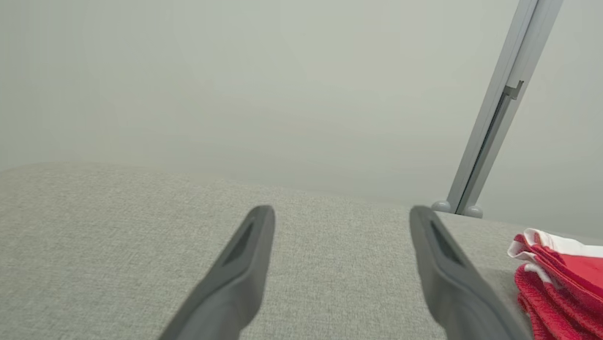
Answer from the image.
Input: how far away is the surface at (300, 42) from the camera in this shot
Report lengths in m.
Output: Maybe 0.633 meters.
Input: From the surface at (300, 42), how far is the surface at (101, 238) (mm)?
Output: They're about 456 millimeters apart.
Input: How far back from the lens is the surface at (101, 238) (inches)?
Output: Roughly 12.0 inches from the viewpoint.
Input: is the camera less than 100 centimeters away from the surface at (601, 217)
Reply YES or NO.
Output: YES
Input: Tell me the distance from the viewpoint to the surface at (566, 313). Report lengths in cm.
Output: Approximately 22.6 centimeters.
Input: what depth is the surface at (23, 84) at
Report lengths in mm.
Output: It's roughly 743 millimeters from the lens.
